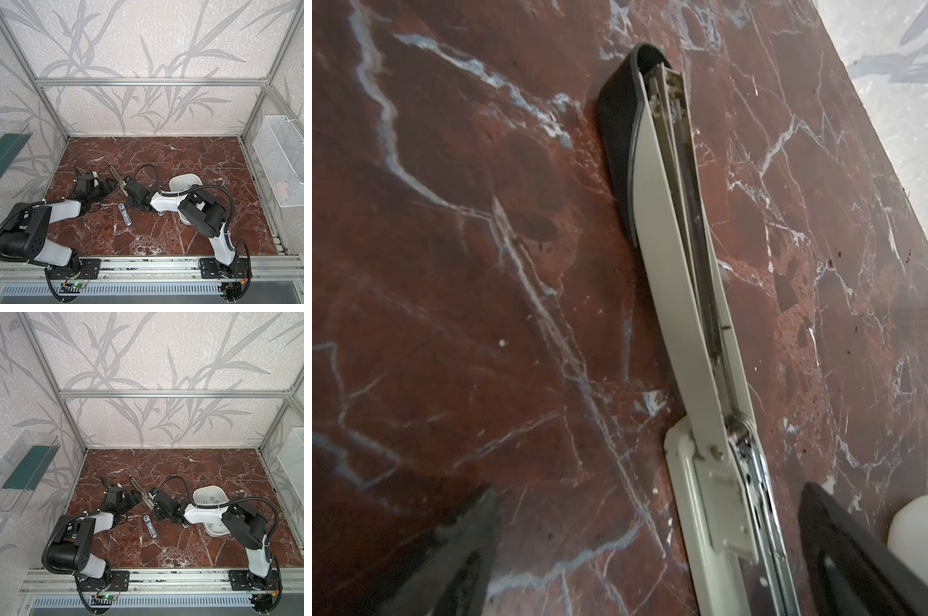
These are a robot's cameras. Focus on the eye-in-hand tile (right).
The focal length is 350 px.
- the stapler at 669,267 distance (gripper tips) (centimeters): 7.3
